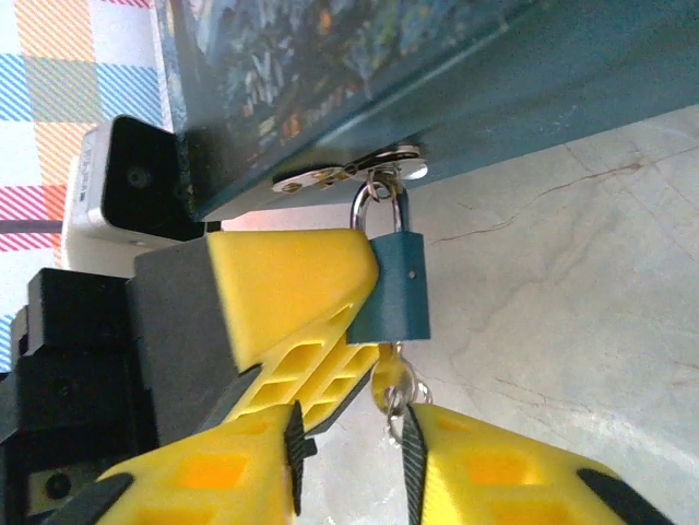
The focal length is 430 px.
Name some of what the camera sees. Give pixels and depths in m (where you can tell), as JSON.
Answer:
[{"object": "table", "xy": [569, 328], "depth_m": 0.115}, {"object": "dark-blue box", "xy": [329, 67]}]

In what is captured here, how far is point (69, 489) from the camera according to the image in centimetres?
10.9

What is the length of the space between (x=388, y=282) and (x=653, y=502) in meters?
0.083

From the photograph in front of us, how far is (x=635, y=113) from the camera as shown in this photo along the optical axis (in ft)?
0.280

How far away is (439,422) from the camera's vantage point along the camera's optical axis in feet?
0.259

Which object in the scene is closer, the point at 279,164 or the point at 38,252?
the point at 279,164

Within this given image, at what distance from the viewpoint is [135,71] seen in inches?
25.55

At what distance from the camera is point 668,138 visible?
90 millimetres

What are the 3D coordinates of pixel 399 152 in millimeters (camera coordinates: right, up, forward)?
(11, 23, 89)

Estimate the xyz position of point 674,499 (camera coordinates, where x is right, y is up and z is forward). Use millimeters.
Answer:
(76, -54, 98)

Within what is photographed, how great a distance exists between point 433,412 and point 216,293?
0.053 metres

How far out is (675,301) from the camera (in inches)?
3.66

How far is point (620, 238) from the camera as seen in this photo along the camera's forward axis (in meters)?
0.101

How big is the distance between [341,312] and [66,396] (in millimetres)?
78

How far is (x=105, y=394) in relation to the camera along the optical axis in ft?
0.391

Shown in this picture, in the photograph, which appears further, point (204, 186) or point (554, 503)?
point (204, 186)

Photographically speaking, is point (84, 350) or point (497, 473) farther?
point (84, 350)

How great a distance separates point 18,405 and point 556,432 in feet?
0.468
